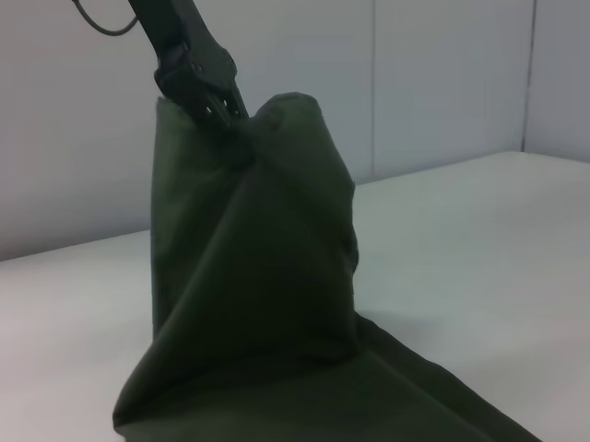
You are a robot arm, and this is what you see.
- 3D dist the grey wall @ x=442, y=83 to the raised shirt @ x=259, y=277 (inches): 30.9
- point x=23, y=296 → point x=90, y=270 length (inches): 3.4
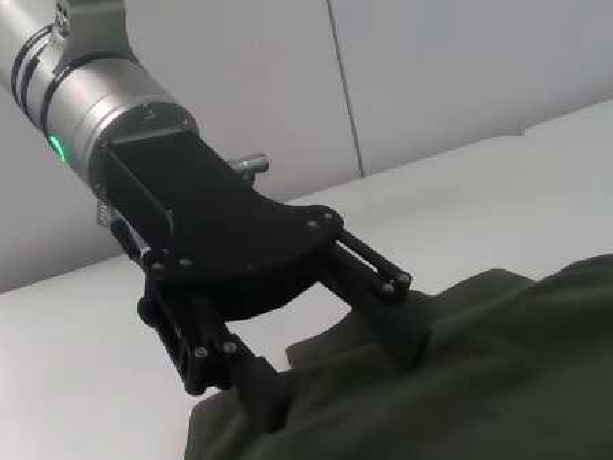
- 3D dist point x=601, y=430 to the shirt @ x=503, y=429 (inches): 1.7
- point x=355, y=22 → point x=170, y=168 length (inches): 19.7
